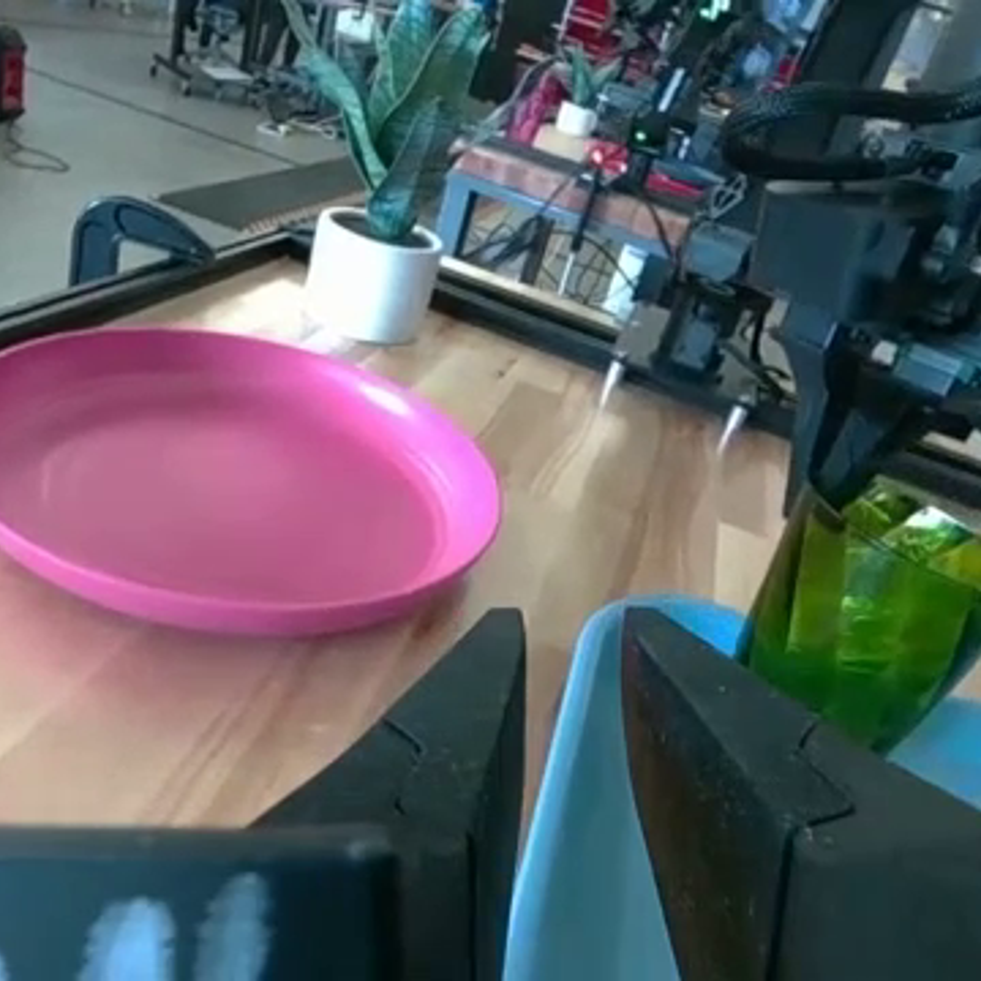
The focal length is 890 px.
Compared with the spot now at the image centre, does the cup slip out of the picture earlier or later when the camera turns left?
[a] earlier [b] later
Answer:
[a]
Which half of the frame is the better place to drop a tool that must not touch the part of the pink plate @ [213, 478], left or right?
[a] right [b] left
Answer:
[a]
